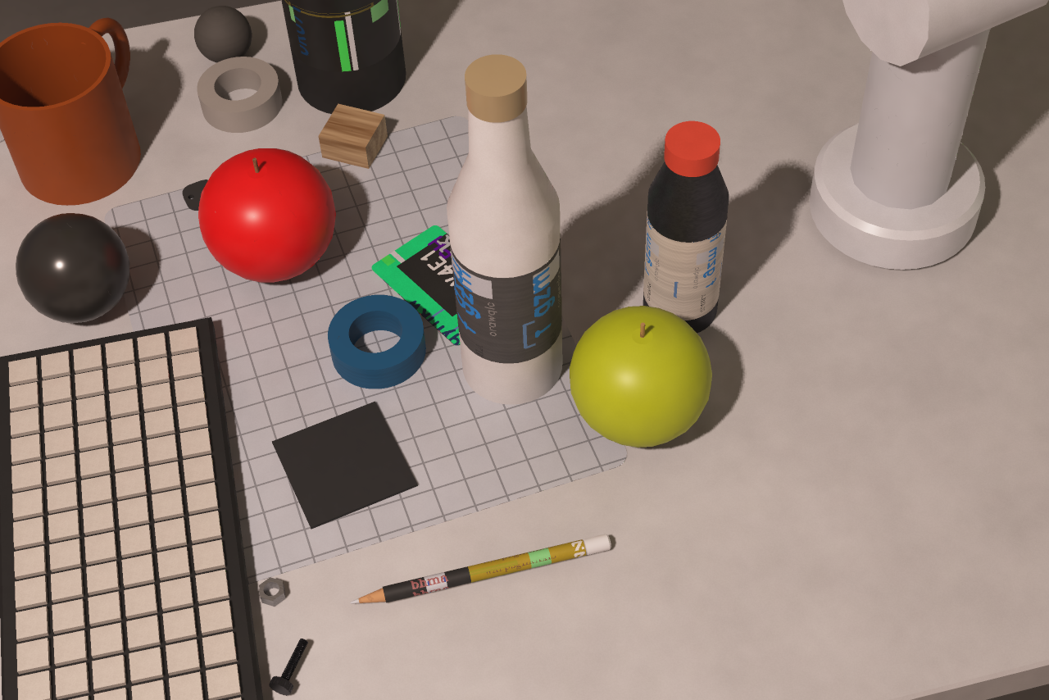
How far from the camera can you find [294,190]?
3.091 feet

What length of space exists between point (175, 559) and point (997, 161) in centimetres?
58.2

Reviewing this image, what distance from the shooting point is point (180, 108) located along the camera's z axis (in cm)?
109.1

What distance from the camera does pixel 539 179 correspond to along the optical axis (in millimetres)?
813

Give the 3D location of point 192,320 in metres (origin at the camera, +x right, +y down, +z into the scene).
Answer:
(-0.201, -0.018, 0.957)

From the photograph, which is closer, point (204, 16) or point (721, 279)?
point (721, 279)

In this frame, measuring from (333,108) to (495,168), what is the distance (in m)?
0.317

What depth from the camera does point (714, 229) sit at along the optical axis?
88.8cm

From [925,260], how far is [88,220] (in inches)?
20.05

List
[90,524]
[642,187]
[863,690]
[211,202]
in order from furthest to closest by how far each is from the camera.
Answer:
[642,187], [211,202], [90,524], [863,690]

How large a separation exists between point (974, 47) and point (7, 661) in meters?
0.614

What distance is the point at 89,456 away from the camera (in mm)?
894

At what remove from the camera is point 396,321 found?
951 millimetres

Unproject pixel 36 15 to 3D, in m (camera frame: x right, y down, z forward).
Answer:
(-0.701, -0.481, 2.273)

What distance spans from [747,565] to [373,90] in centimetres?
42.5

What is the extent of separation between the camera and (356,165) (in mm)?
1051

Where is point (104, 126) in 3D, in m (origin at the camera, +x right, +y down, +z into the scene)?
(-0.267, -0.142, 1.005)

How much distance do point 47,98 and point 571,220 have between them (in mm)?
363

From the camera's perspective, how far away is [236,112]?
3.478 ft

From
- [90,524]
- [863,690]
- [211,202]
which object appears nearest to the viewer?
[863,690]

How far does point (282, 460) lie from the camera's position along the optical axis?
907 mm

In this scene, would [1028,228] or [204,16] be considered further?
[204,16]
